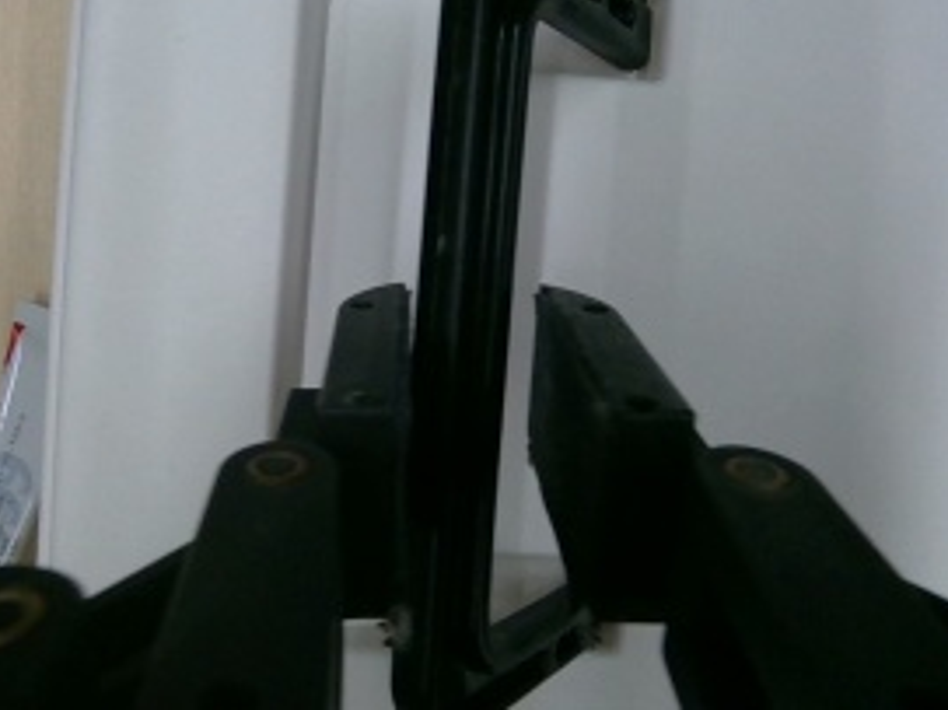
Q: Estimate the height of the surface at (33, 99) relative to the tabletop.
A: About 0.0 centimeters
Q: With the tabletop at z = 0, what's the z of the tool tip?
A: About 15.4 centimeters
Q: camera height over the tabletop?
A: About 26.4 centimeters
